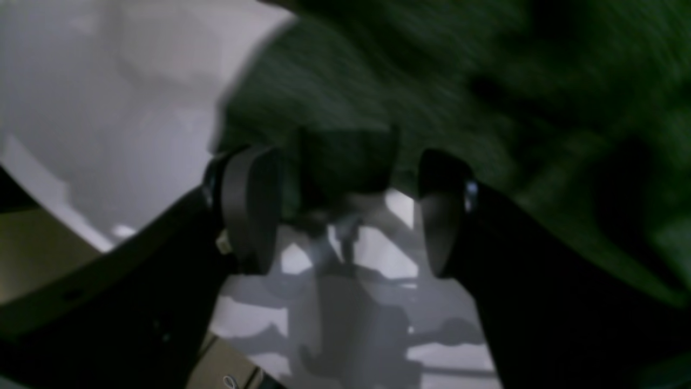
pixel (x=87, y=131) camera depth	16.1 cm
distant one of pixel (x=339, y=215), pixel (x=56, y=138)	Pixel (x=56, y=138)
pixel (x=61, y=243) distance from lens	135.3 cm
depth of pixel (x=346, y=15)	11.7 cm
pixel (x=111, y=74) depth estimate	14.9 cm
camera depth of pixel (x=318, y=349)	15.9 cm
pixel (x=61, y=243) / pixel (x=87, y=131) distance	169.5 cm
